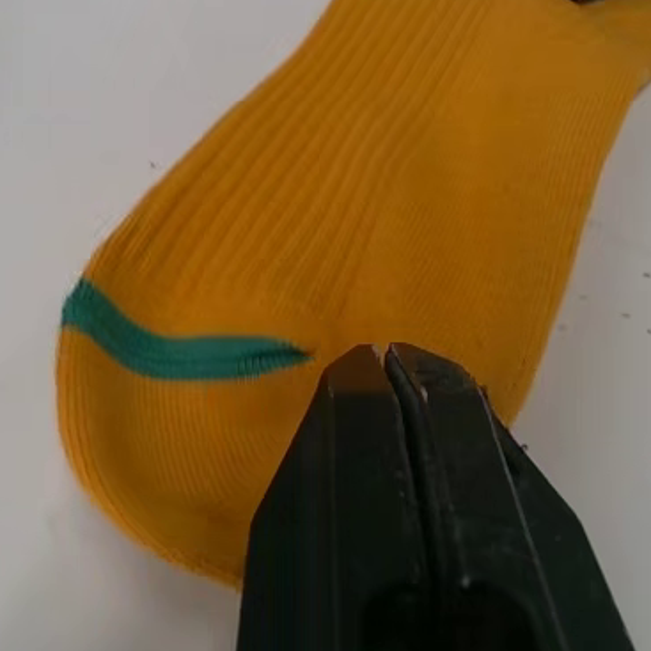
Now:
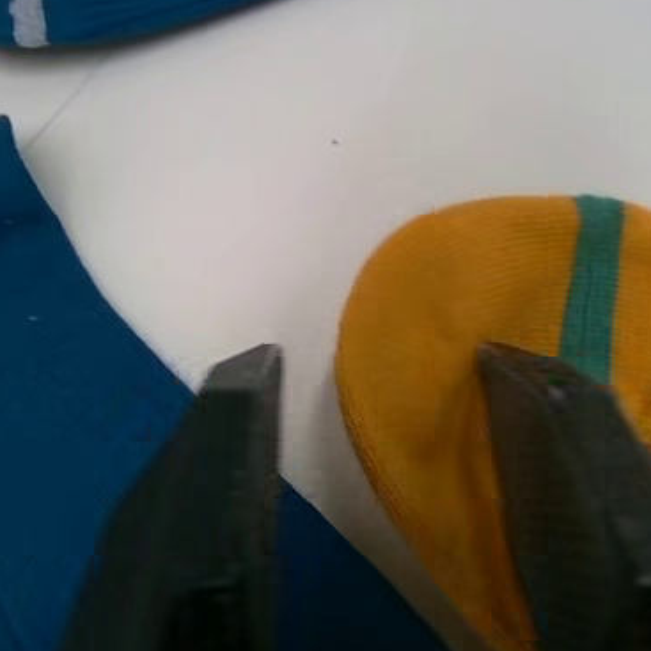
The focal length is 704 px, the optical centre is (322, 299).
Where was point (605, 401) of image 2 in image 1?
on the gripper
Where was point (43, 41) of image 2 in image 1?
out of view
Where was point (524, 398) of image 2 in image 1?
on the gripper
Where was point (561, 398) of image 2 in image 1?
on the gripper
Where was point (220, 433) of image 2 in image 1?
on the gripper
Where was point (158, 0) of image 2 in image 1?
out of view
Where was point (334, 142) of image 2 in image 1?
out of view
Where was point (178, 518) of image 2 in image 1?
on the gripper
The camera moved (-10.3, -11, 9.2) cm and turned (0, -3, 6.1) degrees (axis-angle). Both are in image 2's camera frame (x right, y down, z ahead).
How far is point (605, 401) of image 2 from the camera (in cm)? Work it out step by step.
Match in image 1: it moves with the camera, so can't triangulate
Depth by eye ≈ 7.4 cm
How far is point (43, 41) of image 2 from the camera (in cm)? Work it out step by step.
Match in image 1: out of view, so can't triangulate
Depth by eye ≈ 18.4 cm
